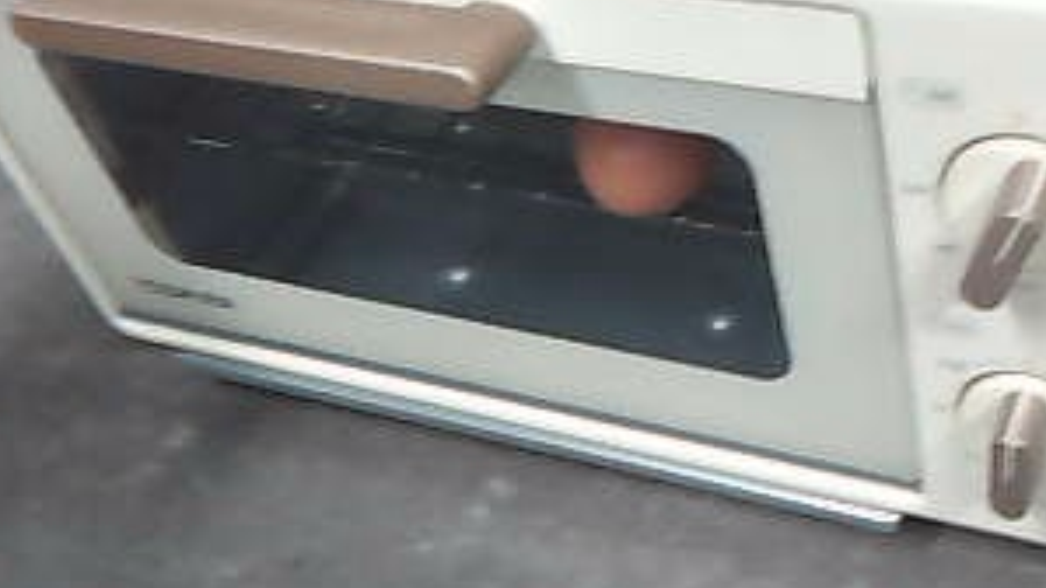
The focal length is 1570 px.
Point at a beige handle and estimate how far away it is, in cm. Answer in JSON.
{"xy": [285, 36], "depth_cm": 36.2}
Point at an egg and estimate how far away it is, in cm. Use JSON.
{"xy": [641, 169], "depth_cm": 40.9}
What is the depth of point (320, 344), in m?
0.513
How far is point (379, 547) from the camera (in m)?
0.503
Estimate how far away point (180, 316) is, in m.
0.534
